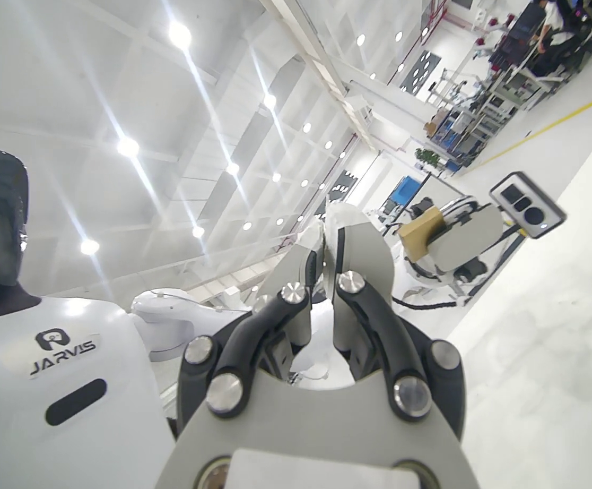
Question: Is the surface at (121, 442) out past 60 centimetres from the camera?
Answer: No.

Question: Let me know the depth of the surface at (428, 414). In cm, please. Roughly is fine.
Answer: 7 centimetres.

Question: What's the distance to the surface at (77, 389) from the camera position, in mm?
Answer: 318 millimetres.

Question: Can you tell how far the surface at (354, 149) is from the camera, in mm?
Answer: 6793 millimetres.

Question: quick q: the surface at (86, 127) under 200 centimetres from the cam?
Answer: No.

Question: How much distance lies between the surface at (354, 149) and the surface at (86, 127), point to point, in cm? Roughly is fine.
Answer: 587 centimetres.

